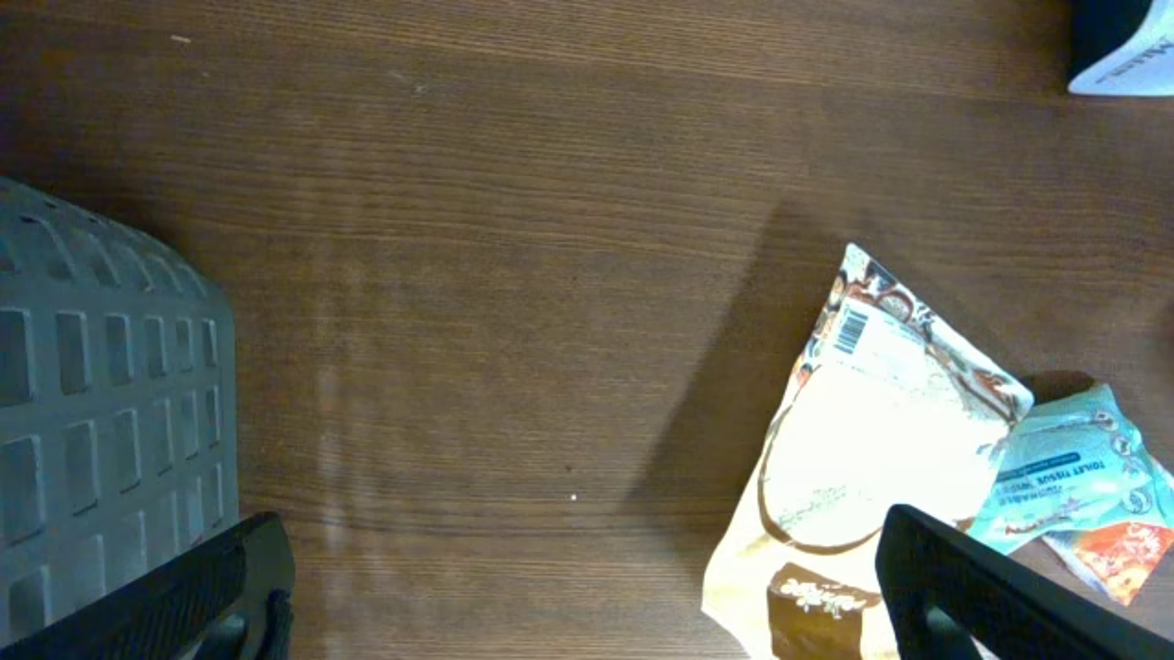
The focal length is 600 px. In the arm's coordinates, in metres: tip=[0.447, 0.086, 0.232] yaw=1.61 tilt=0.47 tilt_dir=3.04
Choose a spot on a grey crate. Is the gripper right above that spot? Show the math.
Grey crate: at (116, 319)
Going straight down, the gripper lands at: (558, 393)
Gap right in the picture ≈ -0.163 m
Gap up in the picture ≈ 0.036 m
Picture right, in the arm's axes = (cos(yaw), sin(yaw)) = (cos(1.61), sin(1.61)) = (-0.039, 0.999)
Picture up, in the arm's axes = (-sin(yaw), cos(yaw)) = (-0.999, -0.039)
Move = gap right · picture right + gap up · picture up = -0.163 · (-0.039, 0.999) + 0.036 · (-0.999, -0.039) = (-0.030, -0.164) m
New position = tip + move = (0.447, 0.086) + (-0.030, -0.164) = (0.417, -0.078) m
Length of the move = √((-0.030)² + (-0.164)²) = 0.167 m
Lined up (within 0.02 m)? 0.167 ≥ 0.02, so no
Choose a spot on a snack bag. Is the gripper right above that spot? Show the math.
Snack bag: at (903, 406)
Going straight down, the gripper lands at: (558, 393)
Gap right in the picture ≈ 0.183 m
Gap up in the picture ≈ -0.003 m
Picture right, in the arm's axes = (cos(yaw), sin(yaw)) = (cos(1.61), sin(1.61)) = (-0.039, 0.999)
Picture up, in the arm's axes = (-sin(yaw), cos(yaw)) = (-0.999, -0.039)
Move = gap right · picture right + gap up · picture up = 0.183 · (-0.039, 0.999) + (-0.003) · (-0.999, -0.039) = (-0.004, 0.183) m
New position = tip + move = (0.447, 0.086) + (-0.004, 0.183) = (0.443, 0.269) m
Length of the move = √((-0.004)² + 0.183²) = 0.183 m
Lined up (within 0.02 m)? 0.183 ≥ 0.02, so no
